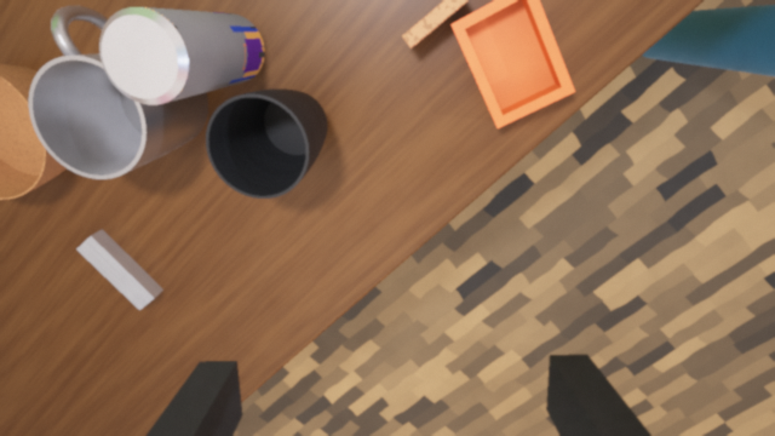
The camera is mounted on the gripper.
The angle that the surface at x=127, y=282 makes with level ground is 1 deg.
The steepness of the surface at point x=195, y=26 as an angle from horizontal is 90 deg.
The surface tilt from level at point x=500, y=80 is 0 deg.
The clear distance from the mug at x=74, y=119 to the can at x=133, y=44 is 1 centimetre.
